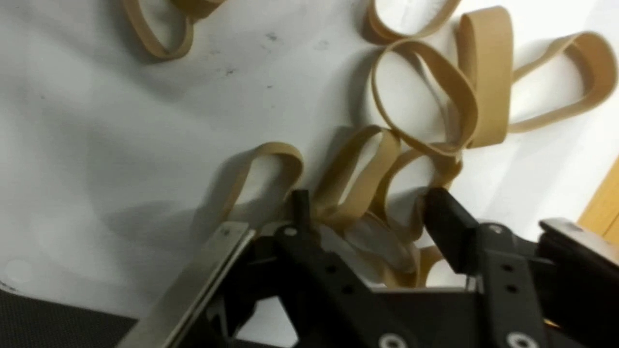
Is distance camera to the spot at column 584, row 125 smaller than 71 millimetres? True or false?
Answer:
false
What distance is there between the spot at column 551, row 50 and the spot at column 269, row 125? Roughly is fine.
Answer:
Just about 119 millimetres.
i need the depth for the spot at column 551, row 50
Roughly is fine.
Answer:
143 millimetres or so.
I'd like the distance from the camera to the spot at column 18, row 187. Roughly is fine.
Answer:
I'd say 159 millimetres.
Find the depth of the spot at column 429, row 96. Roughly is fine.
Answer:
152 millimetres.
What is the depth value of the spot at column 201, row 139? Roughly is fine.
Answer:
The depth is 156 millimetres.
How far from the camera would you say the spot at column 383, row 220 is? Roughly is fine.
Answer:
It's 166 millimetres away.
